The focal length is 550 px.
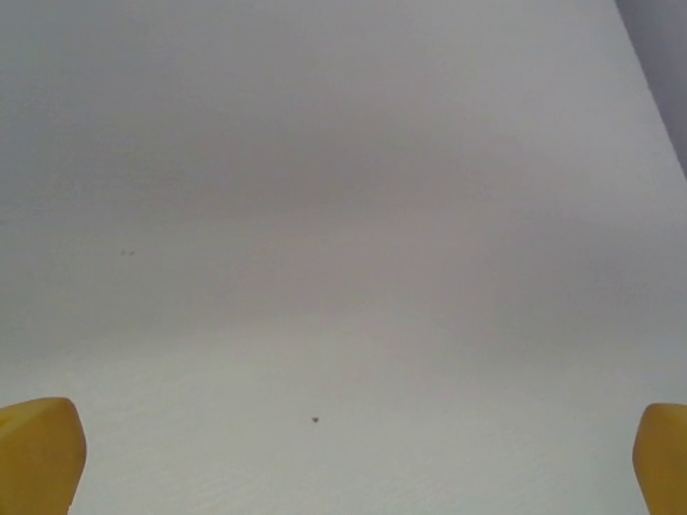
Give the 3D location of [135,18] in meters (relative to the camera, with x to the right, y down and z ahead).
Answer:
(-0.098, -0.113, 0.256)

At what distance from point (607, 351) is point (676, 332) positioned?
0.438 feet

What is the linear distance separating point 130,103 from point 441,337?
202mm

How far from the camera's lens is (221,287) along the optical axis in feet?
0.804

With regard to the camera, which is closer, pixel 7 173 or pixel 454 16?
pixel 7 173

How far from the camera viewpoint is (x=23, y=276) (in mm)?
201

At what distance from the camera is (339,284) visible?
284 mm

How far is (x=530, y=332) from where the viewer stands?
14.38 inches

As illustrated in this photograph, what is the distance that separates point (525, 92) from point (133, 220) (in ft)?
1.178

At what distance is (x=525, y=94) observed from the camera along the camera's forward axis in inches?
18.10

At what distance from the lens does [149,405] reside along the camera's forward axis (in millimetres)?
215

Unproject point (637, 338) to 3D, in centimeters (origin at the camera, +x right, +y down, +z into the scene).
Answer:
(24.2, 6.7, 44.9)

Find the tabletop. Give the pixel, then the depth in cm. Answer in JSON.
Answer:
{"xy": [338, 169], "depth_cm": 30.6}

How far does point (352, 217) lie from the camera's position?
302mm

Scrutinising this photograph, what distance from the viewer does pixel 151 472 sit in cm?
20.8

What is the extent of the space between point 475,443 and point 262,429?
13.0 centimetres

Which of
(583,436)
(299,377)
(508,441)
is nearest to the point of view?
(299,377)

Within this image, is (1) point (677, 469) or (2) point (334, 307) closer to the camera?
(1) point (677, 469)
